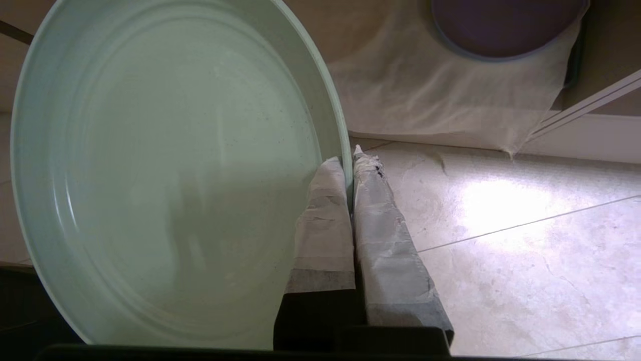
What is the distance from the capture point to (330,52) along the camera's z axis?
0.51 metres

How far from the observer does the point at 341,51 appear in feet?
1.66

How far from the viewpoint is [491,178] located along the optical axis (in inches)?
34.46

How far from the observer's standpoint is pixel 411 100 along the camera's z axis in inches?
20.35

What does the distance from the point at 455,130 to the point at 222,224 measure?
1.717ft

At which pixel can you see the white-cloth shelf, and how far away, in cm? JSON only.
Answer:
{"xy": [435, 85], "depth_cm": 48.9}

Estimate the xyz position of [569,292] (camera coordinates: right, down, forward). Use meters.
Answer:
(0.629, 0.285, 0.816)

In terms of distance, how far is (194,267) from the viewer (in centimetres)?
17.9

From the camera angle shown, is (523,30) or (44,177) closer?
(44,177)

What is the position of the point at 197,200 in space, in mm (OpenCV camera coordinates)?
(-68, 10, 173)

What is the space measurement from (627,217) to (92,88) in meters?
1.10

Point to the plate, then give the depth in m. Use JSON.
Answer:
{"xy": [165, 171], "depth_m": 0.175}

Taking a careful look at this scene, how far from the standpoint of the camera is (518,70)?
44.5 cm

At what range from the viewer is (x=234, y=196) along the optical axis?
0.545ft

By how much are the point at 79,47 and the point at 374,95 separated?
0.42 metres

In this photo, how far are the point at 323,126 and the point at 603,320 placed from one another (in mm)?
1032

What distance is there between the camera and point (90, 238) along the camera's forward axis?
0.600 feet

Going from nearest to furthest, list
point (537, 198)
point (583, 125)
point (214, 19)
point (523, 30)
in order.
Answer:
point (214, 19), point (523, 30), point (583, 125), point (537, 198)

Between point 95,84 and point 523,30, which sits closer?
point 95,84
